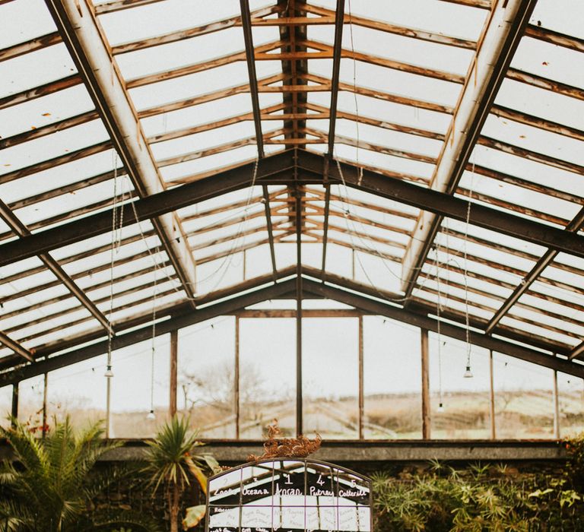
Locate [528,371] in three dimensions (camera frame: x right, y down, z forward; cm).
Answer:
(370, 164, 1134)

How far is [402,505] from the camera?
10.1 m

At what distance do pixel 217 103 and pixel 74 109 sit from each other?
151 centimetres

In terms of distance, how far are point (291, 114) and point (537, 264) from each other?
11.6ft

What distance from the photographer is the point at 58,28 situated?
221 inches

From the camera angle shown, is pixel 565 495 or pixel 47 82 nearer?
pixel 47 82

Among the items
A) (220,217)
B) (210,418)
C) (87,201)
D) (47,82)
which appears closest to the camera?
(47,82)

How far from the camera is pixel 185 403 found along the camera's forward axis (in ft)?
37.8

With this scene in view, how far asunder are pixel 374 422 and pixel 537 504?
262cm

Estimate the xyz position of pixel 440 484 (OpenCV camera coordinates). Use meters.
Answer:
(2.13, 3.13, 10.41)

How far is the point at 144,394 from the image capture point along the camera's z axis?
37.7ft

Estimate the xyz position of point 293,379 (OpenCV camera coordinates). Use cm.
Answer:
(3, 182, 1163)

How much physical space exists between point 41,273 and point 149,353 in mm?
3063

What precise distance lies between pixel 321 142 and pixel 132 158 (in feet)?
7.45

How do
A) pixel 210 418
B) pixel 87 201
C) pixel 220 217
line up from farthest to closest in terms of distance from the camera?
1. pixel 210 418
2. pixel 220 217
3. pixel 87 201

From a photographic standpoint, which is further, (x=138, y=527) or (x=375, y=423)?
(x=375, y=423)

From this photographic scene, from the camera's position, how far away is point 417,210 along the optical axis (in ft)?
30.7

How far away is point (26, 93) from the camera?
243 inches

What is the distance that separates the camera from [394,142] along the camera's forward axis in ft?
26.4

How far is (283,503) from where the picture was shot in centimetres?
636

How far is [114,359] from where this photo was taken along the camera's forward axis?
11.6 metres

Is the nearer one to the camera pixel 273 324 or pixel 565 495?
pixel 565 495

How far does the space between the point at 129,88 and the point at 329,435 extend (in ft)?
21.7
